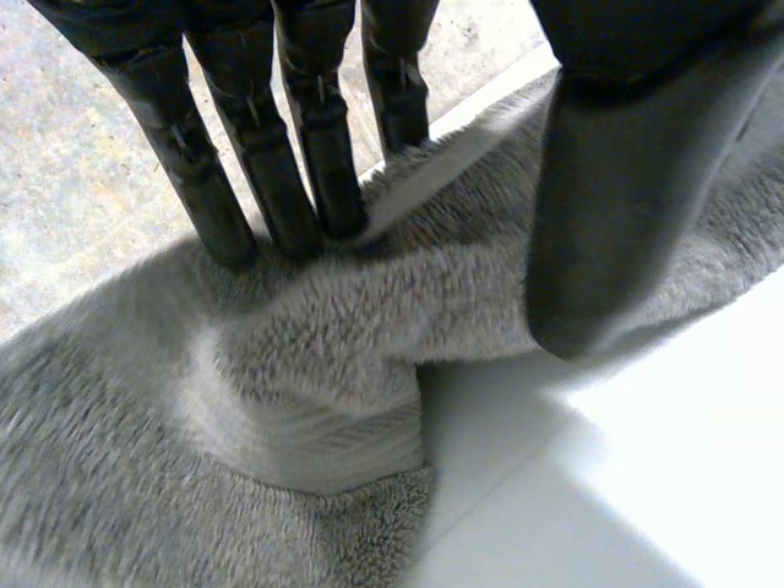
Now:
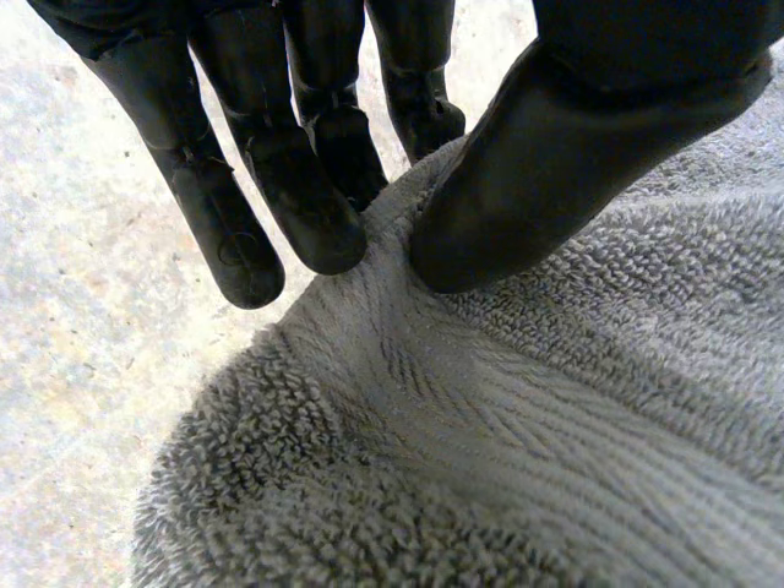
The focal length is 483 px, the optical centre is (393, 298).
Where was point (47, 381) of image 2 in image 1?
[96, 175]
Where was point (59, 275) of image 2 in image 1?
[94, 88]
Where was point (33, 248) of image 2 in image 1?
[71, 62]
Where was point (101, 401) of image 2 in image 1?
[136, 194]
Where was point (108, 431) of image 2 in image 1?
[144, 218]
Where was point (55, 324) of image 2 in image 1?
[96, 129]
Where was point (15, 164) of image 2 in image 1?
out of view
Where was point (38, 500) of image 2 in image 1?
[100, 260]
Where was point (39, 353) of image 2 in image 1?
[88, 152]
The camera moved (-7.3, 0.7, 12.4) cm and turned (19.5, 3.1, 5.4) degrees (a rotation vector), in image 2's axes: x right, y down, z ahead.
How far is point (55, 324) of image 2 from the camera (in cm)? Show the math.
Same point in image 1: (96, 129)
Lens distortion: small
With the camera's turn undone = (96, 129) rotated by (-19.5, -3.1, -5.4) degrees = (67, 326)
Disparity in x = 67 - 55 = 12 px
Pixels from centre = 67 - 393 = -326 px
Depth = (focal length * move right - pixels from centre * move ahead) / disparity = (483 * (-7.3) - (-326) * 12.4) / 12 = (-3525.9 - (-4042.4)) / 12 = 516.5 / 12 = 43.0 cm
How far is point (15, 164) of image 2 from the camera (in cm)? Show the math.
Same point in image 1: out of view, so can't triangulate
Depth by eye: about 41.9 cm
